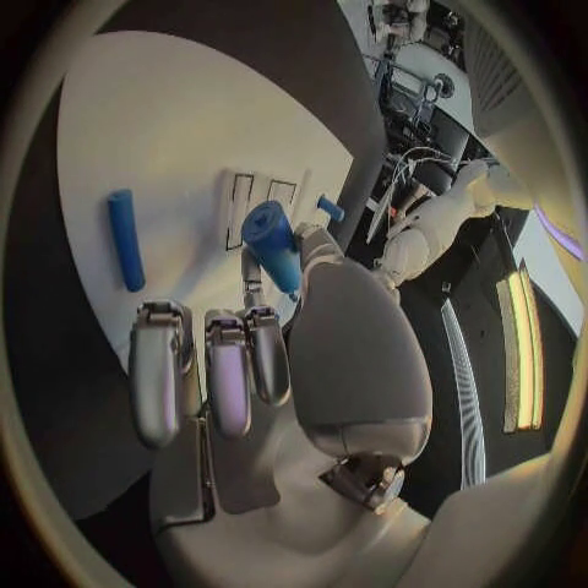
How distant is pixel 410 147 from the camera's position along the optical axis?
416mm

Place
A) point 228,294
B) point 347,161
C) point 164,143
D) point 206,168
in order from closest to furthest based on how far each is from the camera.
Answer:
point 164,143 → point 206,168 → point 228,294 → point 347,161

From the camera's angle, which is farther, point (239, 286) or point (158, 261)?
point (239, 286)

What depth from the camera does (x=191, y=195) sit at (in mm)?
98

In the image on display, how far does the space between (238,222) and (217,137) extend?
0.219ft

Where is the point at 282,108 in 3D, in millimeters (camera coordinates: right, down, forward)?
(-7, -134, 113)

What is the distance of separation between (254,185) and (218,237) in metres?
0.051

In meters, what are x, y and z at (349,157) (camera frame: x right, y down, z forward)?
(0.117, -0.214, 0.270)

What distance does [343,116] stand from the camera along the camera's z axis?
185mm

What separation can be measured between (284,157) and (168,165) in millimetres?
115

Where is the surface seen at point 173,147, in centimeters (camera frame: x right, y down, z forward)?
(-7.2, -7.1, 7.0)

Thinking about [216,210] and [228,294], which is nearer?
[216,210]

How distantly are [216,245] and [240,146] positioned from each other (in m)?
0.074

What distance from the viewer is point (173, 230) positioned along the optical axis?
10.0 cm

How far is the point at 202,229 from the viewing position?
4.78 inches

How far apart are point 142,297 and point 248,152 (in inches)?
5.02

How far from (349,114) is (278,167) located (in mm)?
166

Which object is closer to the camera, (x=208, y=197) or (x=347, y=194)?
(x=208, y=197)

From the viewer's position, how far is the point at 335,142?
20.5 cm

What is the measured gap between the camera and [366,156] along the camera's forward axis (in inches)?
13.39

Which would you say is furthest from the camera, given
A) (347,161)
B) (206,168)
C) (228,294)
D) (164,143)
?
(347,161)

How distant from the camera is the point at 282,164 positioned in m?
0.154

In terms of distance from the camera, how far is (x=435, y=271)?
7.410ft
